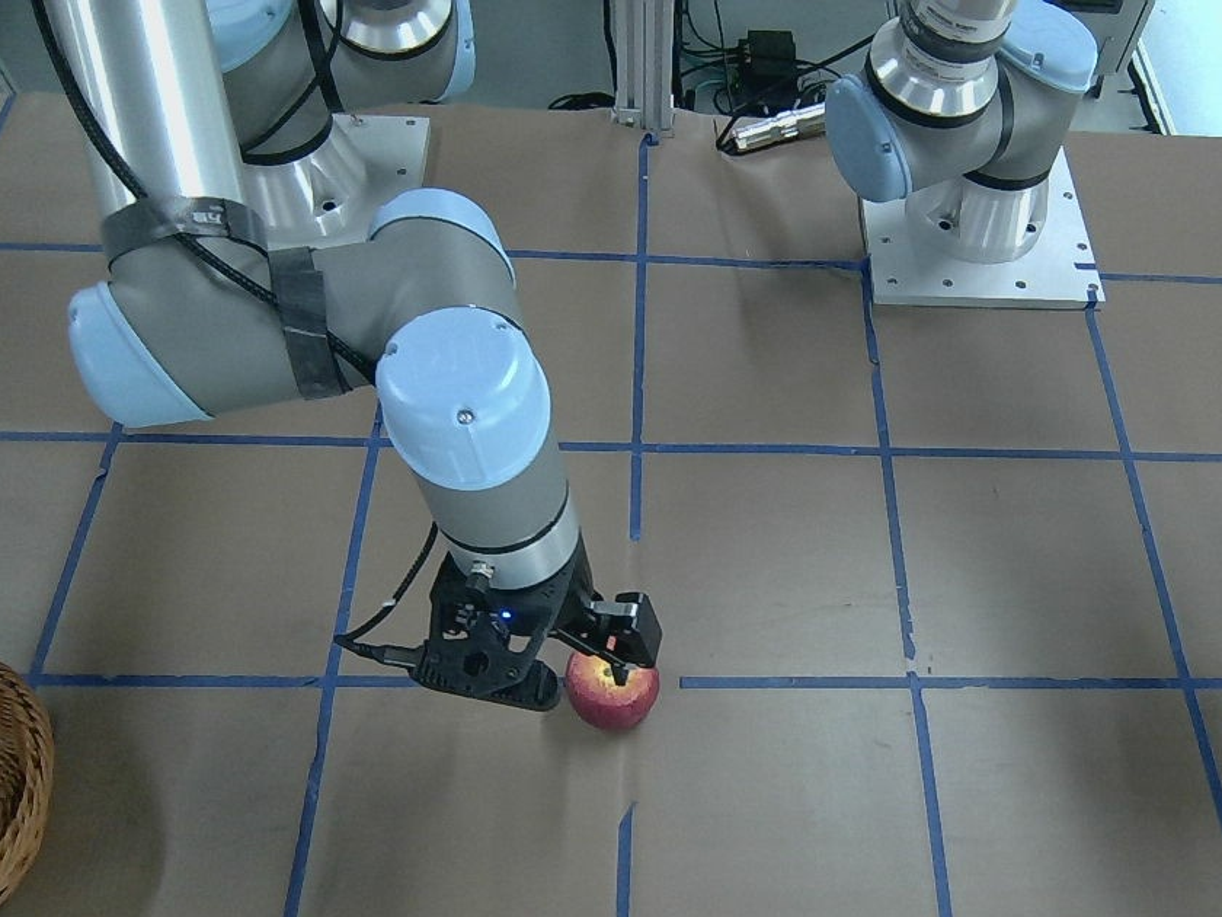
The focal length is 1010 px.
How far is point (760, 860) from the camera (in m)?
0.786
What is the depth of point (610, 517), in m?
0.934
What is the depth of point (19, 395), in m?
0.964
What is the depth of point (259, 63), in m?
0.906
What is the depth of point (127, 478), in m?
0.929
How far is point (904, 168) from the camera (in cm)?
90.5
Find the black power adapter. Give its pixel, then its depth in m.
(770, 64), 2.229 m
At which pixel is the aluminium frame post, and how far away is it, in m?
(643, 28), 1.086 m
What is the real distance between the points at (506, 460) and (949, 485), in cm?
58.1
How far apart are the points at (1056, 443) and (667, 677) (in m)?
0.452
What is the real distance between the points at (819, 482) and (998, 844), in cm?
35.7
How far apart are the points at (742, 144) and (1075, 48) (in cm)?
38.2
